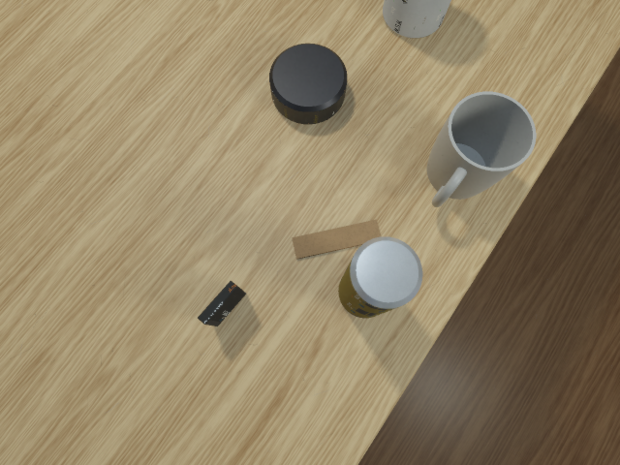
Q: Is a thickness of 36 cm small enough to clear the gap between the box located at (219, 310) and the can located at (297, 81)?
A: Nope
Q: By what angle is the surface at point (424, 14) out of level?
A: Around 90 degrees
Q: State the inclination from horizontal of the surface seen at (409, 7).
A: Around 90 degrees
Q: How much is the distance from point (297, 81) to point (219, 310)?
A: Around 25 cm
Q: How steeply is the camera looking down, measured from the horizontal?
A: Around 76 degrees
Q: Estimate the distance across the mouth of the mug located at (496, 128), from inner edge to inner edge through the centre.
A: Around 7 cm
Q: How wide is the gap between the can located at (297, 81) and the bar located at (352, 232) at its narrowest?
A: Around 12 cm
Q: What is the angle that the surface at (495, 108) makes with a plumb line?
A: Around 1 degree
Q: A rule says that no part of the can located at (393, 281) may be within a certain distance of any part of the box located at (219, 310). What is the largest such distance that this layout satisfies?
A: Around 9 cm
